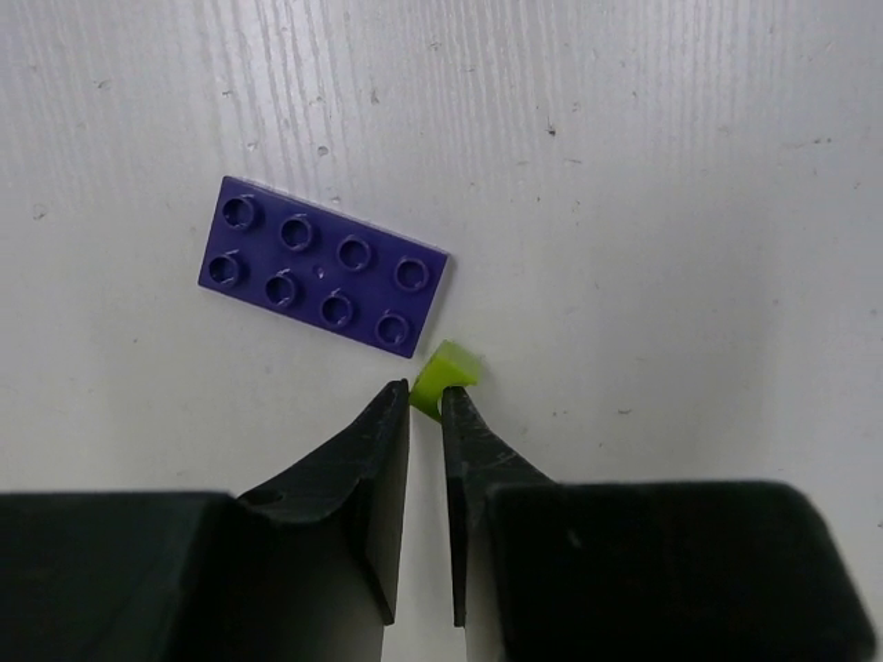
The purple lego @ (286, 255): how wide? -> 3.1 cm
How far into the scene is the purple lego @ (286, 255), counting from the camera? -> 14.6 cm
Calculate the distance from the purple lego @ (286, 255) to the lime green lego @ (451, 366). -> 5.4 cm
